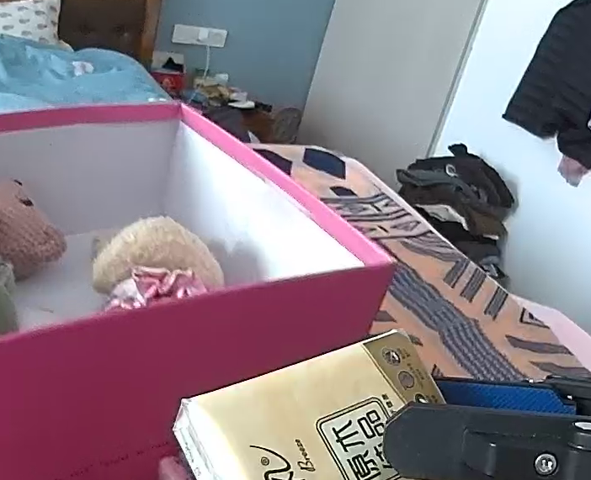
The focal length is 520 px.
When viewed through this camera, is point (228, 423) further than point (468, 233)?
No

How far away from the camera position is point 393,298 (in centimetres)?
42.3

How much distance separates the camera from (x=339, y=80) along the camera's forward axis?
239.0cm

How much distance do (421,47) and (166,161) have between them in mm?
1840

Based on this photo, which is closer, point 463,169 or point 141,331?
point 141,331

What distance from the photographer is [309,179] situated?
0.607m

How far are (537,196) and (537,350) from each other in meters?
1.344

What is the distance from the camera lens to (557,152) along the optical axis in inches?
60.03

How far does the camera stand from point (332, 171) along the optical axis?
0.645 metres

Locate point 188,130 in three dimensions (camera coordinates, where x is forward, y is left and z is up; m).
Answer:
(0.383, 0.080, 0.085)

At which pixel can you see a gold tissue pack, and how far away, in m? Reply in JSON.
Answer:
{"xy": [310, 456], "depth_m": 0.116}

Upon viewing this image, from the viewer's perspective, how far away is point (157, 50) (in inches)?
84.01

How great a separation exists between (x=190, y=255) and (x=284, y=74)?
2346 millimetres

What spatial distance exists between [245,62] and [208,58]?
187mm

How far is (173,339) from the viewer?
175 millimetres

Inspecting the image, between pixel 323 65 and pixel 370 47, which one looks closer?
pixel 370 47

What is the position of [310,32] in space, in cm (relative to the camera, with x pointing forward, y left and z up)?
(243.5, -6.0, 104.3)

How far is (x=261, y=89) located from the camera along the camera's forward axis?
97.32 inches
